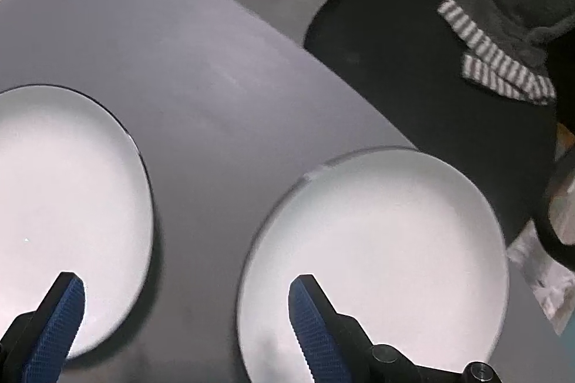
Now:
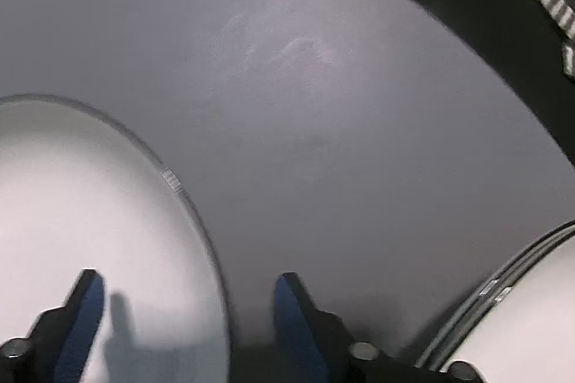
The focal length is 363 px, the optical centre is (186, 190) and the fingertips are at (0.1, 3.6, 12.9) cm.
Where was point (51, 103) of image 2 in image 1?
[48, 86]
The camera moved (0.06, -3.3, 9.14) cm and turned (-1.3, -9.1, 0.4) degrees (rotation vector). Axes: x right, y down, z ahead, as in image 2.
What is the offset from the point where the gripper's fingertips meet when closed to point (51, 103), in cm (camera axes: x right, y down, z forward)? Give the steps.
Same point in image 1: (48, 86)
Lens distortion: too large to triangulate
Depth ≈ 12.1 cm
Right of the camera ≈ -4.8 cm
Down from the camera ≈ -3.1 cm
Offset = (right, down, depth) - fingertips = (-4.8, -3.1, 12.1) - (0.1, 3.6, 12.9) = (-4.9, -6.7, -0.8) cm
Between the fingers? no
